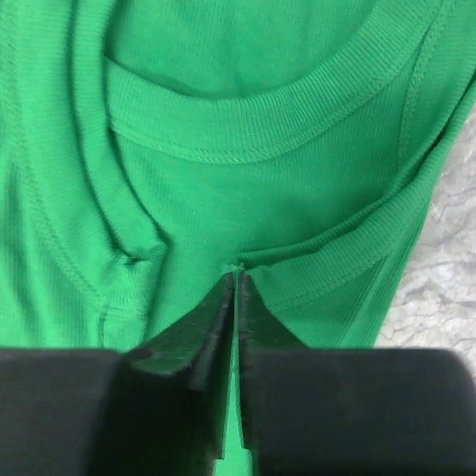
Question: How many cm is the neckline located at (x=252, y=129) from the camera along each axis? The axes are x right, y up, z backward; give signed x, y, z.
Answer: 0.1, 4.1, -14.9

